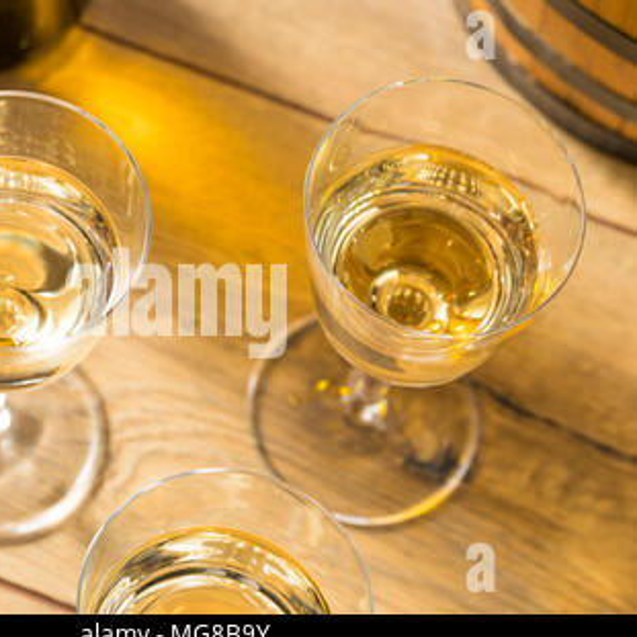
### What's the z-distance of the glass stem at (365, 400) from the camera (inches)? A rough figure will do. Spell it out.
twenty-one inches

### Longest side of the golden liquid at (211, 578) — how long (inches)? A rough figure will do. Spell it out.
two inches

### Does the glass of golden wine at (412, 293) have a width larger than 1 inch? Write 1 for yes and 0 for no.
1

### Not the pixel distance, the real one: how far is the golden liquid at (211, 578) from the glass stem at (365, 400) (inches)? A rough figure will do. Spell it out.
three inches

